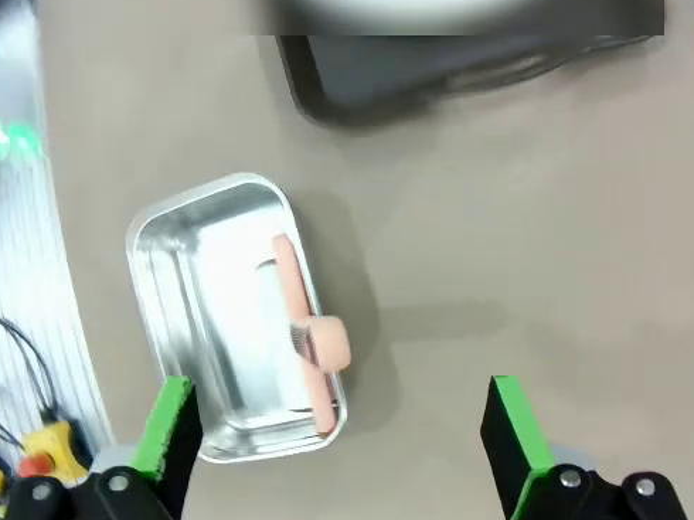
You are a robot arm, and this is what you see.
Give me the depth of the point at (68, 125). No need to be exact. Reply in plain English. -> Roughly 0.43 m.
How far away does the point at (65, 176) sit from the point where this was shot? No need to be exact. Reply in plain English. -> 0.43 m or so.
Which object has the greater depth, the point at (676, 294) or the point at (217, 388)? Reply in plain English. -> I think the point at (217, 388).
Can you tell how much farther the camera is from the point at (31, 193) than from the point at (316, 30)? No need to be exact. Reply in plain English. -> The point at (31, 193) is 0.25 m farther back.
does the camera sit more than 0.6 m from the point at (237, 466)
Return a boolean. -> false
